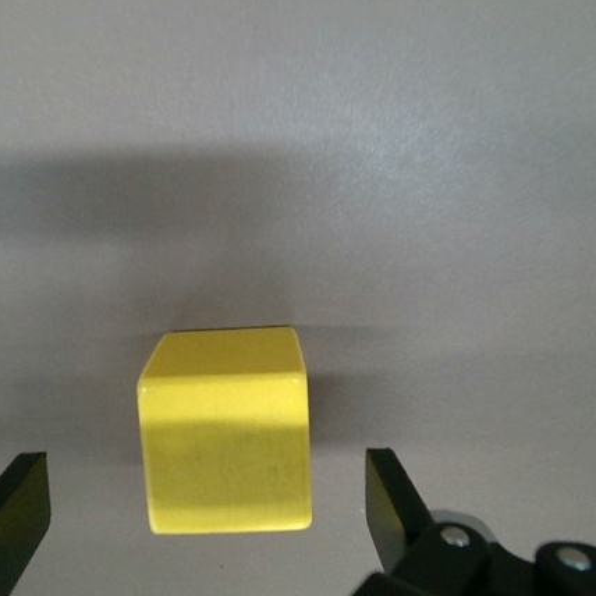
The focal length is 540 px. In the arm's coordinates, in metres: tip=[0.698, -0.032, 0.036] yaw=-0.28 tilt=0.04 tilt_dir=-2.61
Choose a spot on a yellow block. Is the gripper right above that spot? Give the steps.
Yellow block: pixel (224, 432)
Going straight down, the gripper lands at: (207, 460)
Gap right in the image ≈ 0.006 m
Gap up in the image ≈ 0.012 m
Image right, in the arm's axes = (cos(yaw), sin(yaw)) = (cos(-0.28), sin(-0.28)) = (0.961, -0.276)
Image up, in the arm's axes = (-sin(yaw), cos(yaw)) = (0.276, 0.961)
Move = gap right * image right + gap up * image up = 0.006 * (0.961, -0.276) + 0.012 * (0.276, 0.961) = (0.009, 0.010) m
Target = tip + move = (0.698, -0.032) + (0.009, 0.010) = (0.707, -0.022) m
Distance to move = sqrt(0.009^2 + 0.010^2) = 0.013 m
Lined up (within 0.02 m)? 0.013 < 0.02, so yes
